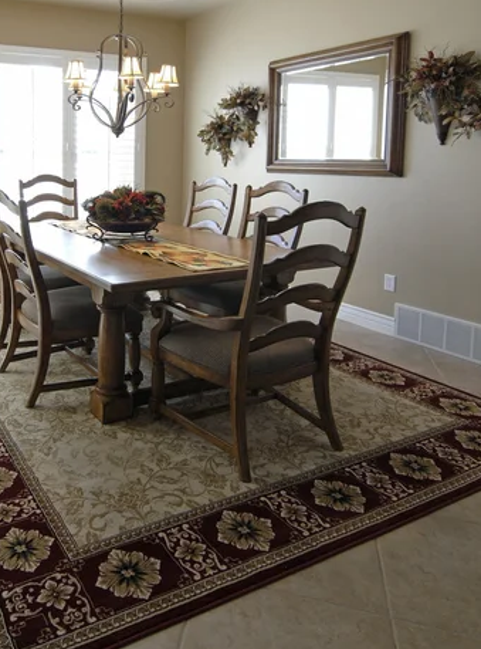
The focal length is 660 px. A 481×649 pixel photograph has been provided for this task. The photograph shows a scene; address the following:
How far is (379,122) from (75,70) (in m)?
2.02

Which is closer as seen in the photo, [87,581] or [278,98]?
[87,581]

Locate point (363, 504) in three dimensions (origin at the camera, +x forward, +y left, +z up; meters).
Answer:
(2.34, -0.43, -0.63)

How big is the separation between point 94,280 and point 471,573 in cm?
170

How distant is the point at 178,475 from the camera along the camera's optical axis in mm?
2517

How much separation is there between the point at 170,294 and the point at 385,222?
5.88ft

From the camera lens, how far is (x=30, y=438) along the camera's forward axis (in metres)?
2.79

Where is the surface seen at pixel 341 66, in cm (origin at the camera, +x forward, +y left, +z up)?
(475, -72, 185)

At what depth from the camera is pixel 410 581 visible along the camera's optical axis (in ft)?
6.39

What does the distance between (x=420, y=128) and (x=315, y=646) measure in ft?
11.2

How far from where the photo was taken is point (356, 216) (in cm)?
250

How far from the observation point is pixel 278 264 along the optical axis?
2342 mm

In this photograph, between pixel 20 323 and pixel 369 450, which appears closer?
pixel 369 450

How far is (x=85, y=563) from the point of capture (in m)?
1.95

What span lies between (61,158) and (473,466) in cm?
460

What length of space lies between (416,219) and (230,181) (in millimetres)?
2181

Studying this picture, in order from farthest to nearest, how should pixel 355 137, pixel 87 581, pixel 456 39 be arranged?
pixel 355 137 > pixel 456 39 > pixel 87 581

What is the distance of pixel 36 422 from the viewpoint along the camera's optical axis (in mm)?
2945

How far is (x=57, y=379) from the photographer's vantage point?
3475 millimetres

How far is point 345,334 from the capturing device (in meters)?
4.64

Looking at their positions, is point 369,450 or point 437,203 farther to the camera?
point 437,203

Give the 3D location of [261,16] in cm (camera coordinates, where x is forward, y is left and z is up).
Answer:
(544, -17, 254)

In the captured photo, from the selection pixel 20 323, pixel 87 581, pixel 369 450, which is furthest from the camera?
pixel 20 323
